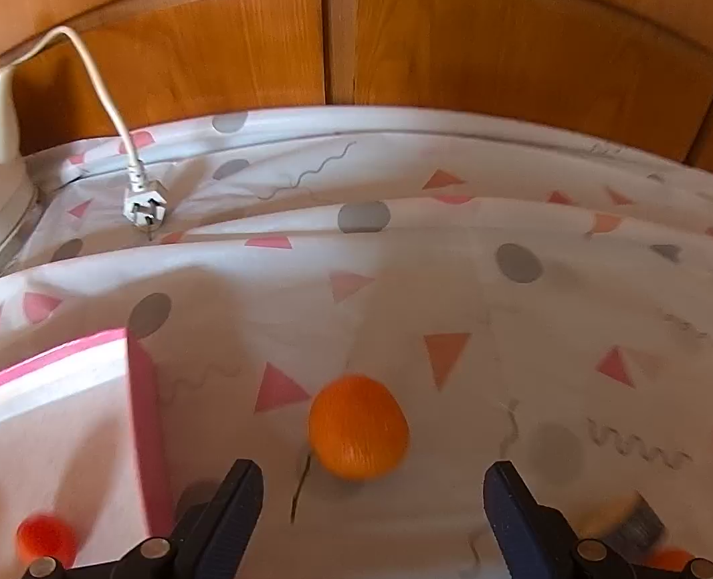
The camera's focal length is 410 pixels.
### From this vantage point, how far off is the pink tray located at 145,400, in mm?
158

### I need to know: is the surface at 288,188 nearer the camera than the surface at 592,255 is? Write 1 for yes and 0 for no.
0

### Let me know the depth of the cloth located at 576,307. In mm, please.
224

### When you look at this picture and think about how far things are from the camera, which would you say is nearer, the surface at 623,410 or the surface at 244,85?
surface at 623,410

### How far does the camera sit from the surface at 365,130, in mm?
326

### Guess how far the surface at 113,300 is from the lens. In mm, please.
217

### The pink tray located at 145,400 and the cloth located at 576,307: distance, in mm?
238

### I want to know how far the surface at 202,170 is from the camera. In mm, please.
316

